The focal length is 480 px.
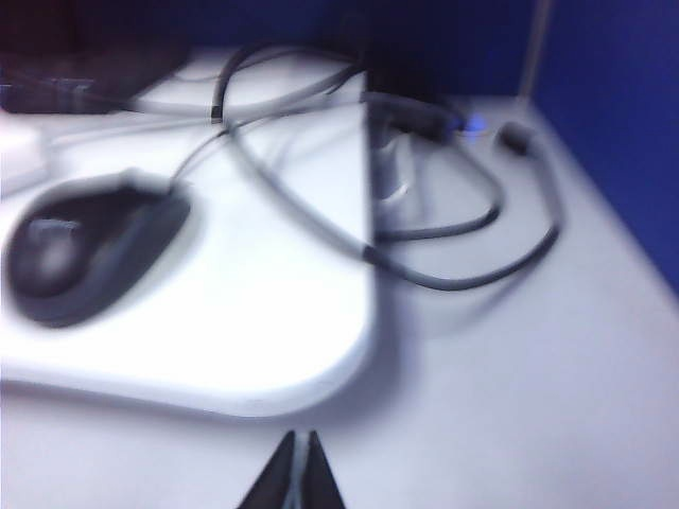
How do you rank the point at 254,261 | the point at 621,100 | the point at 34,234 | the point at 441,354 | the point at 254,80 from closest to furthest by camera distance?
the point at 34,234 → the point at 254,261 → the point at 441,354 → the point at 621,100 → the point at 254,80

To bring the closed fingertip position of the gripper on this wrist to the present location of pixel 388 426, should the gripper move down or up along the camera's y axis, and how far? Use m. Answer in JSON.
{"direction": "down", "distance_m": 0.046}

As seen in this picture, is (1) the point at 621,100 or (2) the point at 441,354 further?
(1) the point at 621,100

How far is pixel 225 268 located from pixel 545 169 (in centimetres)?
33.2

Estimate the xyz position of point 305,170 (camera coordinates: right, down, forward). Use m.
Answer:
(-0.026, -0.054, 0.314)

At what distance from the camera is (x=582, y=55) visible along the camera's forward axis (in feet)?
1.45

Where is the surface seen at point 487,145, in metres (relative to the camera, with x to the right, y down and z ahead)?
(0.141, -0.107, 0.482)

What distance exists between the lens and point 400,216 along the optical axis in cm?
37.7

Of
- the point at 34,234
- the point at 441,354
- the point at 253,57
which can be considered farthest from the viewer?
the point at 253,57

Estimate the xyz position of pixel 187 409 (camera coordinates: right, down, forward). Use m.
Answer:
(-0.062, 0.062, 0.190)

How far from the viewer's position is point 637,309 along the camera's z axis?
29.7 centimetres

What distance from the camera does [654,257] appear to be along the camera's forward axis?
0.33 m

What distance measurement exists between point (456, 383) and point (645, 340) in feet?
0.38

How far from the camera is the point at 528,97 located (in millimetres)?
576

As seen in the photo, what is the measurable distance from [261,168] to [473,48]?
1.165 ft

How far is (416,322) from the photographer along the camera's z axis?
0.28 m

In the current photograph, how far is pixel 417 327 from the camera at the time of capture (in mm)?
283

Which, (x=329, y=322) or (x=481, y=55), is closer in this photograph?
(x=329, y=322)

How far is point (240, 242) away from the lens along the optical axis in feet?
0.82

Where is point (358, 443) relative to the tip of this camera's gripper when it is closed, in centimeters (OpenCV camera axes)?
(1.5, 5.1, 12.8)

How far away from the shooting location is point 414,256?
337 mm

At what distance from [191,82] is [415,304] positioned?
31.6 centimetres

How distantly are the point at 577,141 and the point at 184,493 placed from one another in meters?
0.43

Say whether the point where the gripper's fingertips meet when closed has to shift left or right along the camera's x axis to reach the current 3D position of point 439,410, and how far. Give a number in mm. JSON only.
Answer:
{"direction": "right", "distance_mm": 55}

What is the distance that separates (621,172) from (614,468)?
24.5 centimetres

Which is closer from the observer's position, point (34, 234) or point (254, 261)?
point (34, 234)

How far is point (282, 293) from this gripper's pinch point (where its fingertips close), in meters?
0.13
